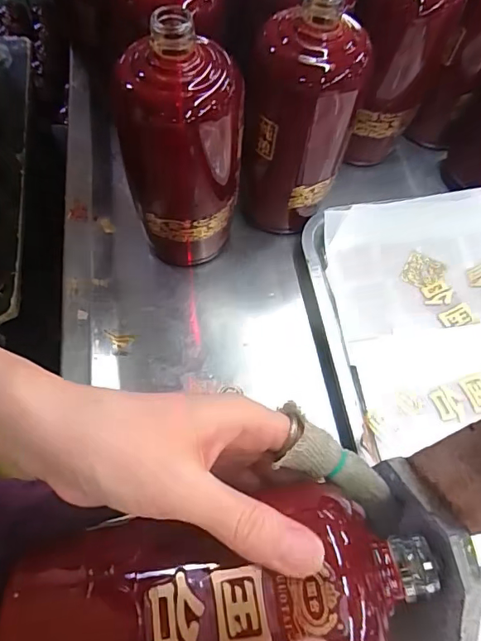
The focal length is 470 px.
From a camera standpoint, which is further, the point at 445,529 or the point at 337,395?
the point at 337,395

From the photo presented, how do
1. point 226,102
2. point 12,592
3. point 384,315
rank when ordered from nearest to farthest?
point 12,592
point 226,102
point 384,315

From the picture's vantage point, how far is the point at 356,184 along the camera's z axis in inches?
19.01

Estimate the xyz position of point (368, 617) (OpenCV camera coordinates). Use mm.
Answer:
(53, 123, 199)

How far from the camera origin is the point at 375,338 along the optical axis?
14.95 inches

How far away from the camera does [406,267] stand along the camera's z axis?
1.360ft

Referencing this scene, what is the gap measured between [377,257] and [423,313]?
6.2 centimetres

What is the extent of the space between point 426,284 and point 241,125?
21.2 centimetres

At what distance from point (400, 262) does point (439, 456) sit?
23.1cm

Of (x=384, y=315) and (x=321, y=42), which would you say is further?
(x=384, y=315)

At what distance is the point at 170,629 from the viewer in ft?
0.610

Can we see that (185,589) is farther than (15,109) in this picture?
No

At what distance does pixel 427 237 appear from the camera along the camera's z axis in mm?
420

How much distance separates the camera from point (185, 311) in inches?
15.34

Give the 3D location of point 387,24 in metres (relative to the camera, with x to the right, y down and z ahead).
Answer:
(0.120, -0.242, 0.382)

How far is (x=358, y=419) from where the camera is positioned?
0.339 m

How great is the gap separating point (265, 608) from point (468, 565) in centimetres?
8.6

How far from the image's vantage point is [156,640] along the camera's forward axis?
18.5 centimetres

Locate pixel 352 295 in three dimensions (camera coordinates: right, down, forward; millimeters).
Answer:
(94, -21, 399)

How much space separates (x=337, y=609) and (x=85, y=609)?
0.116 meters

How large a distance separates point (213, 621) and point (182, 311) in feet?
0.797

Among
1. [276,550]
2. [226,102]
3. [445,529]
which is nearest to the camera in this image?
[276,550]

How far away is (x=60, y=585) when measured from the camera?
223mm
